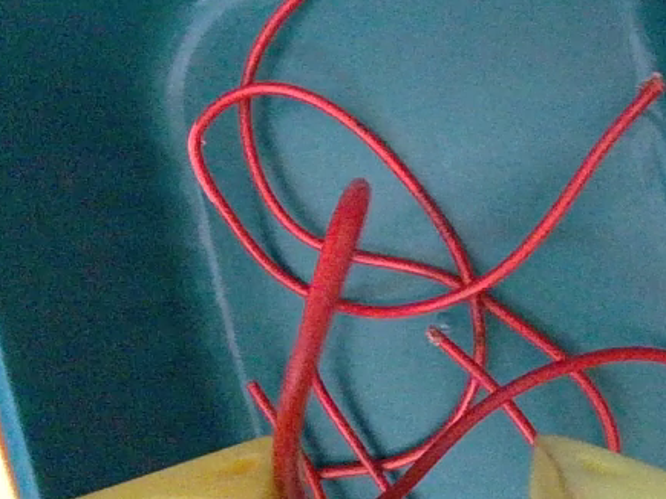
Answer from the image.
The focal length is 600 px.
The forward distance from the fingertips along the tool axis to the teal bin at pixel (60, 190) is 2.5in.
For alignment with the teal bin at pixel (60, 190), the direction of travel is left.
